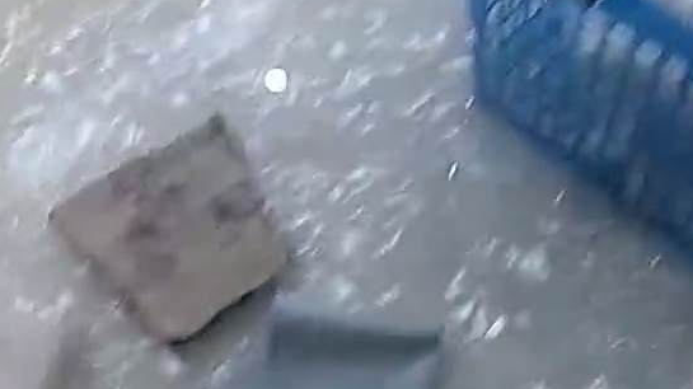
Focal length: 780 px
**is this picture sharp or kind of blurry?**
kind of blurry

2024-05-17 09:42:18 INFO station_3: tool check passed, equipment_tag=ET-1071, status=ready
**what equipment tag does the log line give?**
ET-1071

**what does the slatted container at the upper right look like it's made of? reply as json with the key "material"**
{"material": "plastic"}

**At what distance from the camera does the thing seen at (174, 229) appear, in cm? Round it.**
33

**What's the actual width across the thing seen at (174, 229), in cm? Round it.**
8

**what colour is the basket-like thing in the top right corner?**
blue

